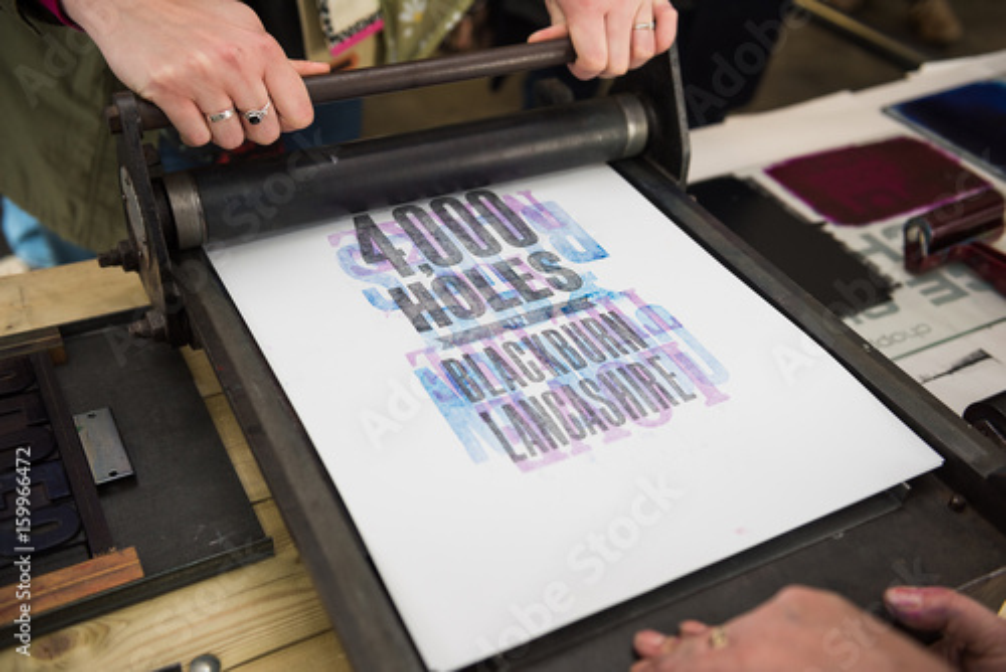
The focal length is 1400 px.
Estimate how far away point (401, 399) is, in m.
0.89
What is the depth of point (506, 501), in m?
0.84
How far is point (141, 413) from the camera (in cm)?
97.9
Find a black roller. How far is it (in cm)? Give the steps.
Pixel: (399, 168)
Edges: (174, 212), (644, 119)
Apparent size = √((644 - 174)² + (212 - 119)²) = 479 px
Physical size ≈ 35.0 cm
Distance = focal length × physical size / apparent size = 1400 × 35.0 / 479 = 102.3 cm
